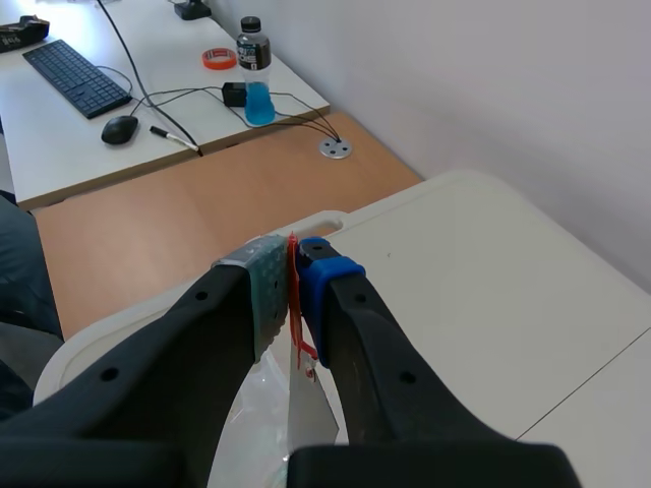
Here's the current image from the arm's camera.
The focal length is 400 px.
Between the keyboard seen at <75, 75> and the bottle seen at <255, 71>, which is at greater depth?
I'd go with the keyboard.
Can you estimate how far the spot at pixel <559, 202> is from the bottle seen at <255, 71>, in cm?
Around 63.5 cm, point to point.
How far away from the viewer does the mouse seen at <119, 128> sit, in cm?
About 85.0 cm from the camera.
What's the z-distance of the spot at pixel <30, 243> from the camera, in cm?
91.5 cm from the camera.
